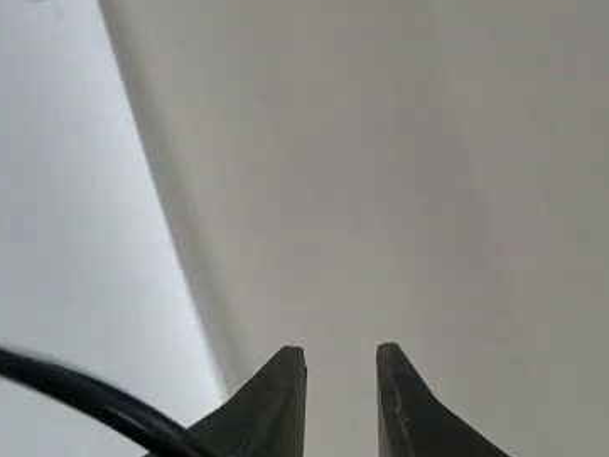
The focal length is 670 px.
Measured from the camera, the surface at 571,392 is 18.1 inches away.
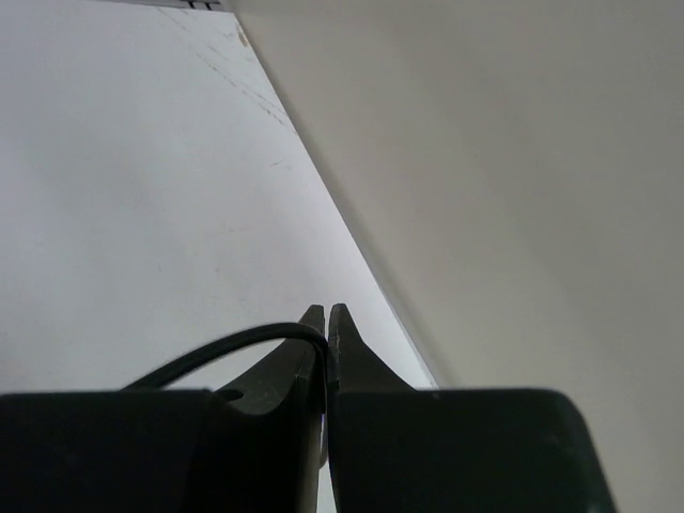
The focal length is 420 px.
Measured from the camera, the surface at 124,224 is 18.3 inches away.
